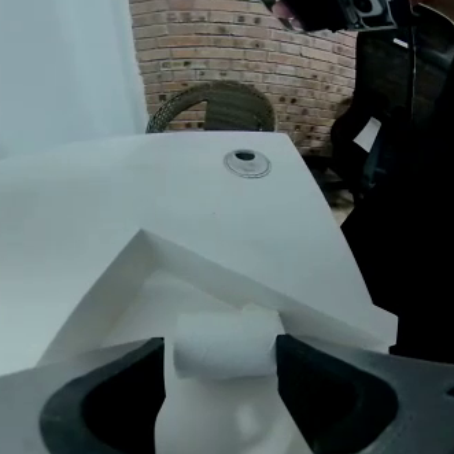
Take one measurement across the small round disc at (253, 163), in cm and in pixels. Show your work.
Actual size ≈ 6.4 cm
Opposite edges: (225, 163), (269, 163)
Size in pixels = 269 - 225 = 44 px
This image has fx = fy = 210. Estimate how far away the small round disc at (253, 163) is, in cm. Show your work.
Distance = focal length * actual size / size in pixels = 210 * 6.4 / 44 = 30.5 cm
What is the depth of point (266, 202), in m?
0.241
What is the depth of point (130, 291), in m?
0.141
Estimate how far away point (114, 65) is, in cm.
64.6
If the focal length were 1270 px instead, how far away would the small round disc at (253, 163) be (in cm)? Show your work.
Distance = focal length * actual size / size in pixels = 1270 * 6.4 / 44 = 184.7 cm
